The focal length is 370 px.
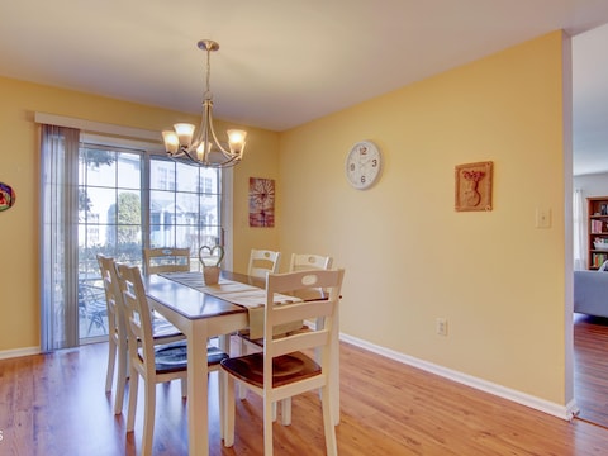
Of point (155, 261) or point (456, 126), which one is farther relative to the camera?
point (155, 261)

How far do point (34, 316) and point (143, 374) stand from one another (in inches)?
83.4

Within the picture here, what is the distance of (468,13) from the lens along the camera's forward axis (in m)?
2.16

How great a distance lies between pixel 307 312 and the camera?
174 cm

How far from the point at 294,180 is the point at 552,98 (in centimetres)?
279

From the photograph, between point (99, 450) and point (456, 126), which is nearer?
point (99, 450)

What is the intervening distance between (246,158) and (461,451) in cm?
360

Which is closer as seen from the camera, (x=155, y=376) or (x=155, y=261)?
(x=155, y=376)

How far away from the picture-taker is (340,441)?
6.56 feet

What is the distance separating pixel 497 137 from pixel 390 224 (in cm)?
113

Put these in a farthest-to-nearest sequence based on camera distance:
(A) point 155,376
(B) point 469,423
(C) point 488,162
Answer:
(C) point 488,162, (B) point 469,423, (A) point 155,376

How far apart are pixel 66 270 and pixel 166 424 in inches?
76.0

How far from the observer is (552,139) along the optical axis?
2327 mm

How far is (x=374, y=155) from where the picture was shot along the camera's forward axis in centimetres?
351

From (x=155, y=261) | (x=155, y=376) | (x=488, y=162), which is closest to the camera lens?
(x=155, y=376)

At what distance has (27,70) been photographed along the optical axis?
2.98 metres

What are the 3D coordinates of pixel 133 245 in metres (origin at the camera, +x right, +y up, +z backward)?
(-1.74, -0.17, -3.78)

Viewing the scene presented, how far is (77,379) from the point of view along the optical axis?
2.74 m

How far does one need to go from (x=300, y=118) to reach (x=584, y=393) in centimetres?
352

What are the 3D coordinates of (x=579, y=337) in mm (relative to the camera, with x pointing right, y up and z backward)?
(2962, -1178, -4014)

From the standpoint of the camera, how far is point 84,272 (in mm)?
3563

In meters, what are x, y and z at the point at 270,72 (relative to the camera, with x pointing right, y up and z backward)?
(-0.27, 1.26, -3.00)

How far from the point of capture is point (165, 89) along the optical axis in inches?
132
